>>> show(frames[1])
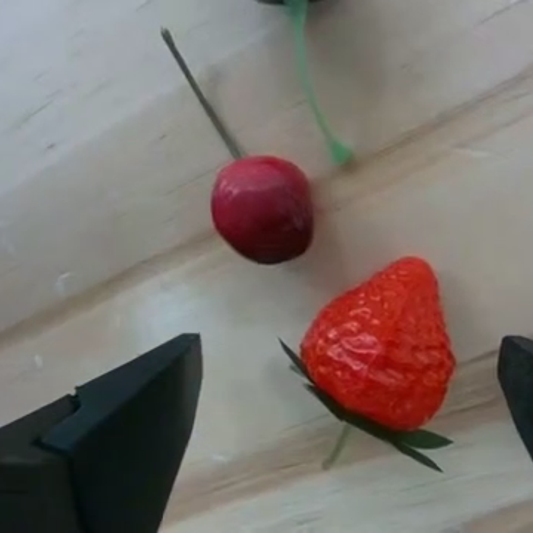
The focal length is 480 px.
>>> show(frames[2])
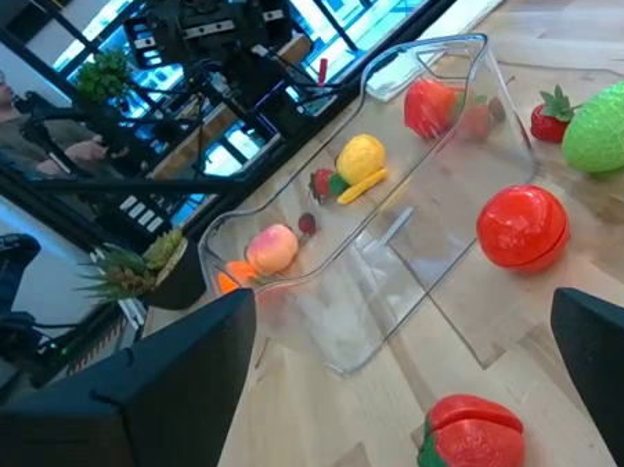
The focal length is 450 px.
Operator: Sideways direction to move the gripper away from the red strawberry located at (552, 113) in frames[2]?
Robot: left
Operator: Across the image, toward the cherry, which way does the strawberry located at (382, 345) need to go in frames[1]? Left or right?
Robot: left
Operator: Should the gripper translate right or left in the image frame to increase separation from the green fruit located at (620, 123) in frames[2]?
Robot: left
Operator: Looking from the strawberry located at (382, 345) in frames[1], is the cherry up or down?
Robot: up
